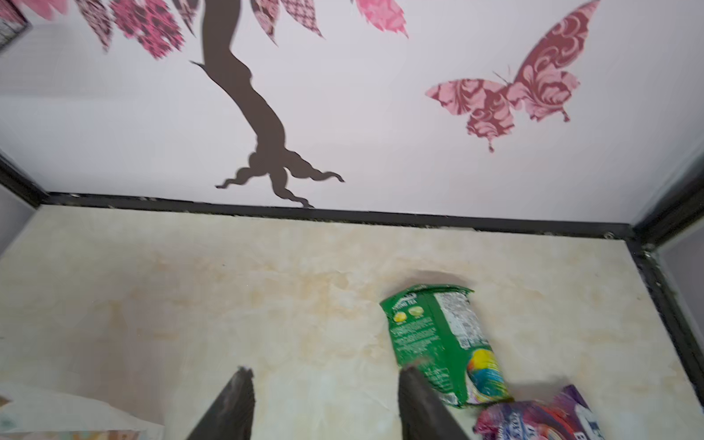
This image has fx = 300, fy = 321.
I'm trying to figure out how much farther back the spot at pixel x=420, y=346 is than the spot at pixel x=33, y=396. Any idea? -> 16.2 centimeters
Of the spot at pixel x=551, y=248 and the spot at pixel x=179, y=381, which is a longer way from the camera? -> the spot at pixel x=551, y=248
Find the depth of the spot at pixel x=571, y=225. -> 54.0 centimeters
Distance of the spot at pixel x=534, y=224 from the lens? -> 54.5 centimeters
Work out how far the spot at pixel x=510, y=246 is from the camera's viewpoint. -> 50.3 centimeters
